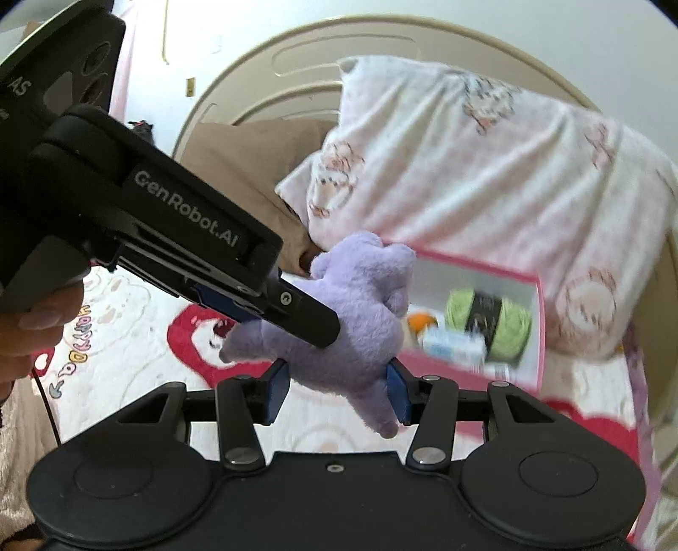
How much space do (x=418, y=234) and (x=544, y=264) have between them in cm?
18.8

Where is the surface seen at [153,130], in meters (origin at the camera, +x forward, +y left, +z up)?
(1.116, 0.828, 0.748)

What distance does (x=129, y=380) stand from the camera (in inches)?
13.35

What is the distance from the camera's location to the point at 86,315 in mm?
438

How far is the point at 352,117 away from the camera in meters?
0.457

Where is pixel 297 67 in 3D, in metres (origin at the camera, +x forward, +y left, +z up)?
(0.576, 0.088, 0.515)

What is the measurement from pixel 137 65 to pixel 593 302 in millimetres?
1878

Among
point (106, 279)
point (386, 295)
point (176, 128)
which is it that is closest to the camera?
point (386, 295)

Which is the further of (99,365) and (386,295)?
(99,365)

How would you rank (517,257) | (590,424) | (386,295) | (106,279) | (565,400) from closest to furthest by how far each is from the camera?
(386,295)
(590,424)
(565,400)
(517,257)
(106,279)

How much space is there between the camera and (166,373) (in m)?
0.359

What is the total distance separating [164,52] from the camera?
2.878ft

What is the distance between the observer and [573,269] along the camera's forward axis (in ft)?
1.106

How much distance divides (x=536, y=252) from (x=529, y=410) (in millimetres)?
373

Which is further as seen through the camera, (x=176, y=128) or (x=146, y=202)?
(x=176, y=128)

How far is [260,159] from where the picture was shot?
0.579 metres

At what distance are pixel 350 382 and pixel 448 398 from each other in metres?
0.050

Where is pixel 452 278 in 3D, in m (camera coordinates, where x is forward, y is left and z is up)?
(0.405, -0.155, 0.024)

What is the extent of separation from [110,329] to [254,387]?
18.56 inches

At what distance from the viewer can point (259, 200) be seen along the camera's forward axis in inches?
22.42

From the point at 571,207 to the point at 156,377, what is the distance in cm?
58.6

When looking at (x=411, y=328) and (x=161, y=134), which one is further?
(x=161, y=134)

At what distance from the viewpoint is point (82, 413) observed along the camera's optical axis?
276 mm
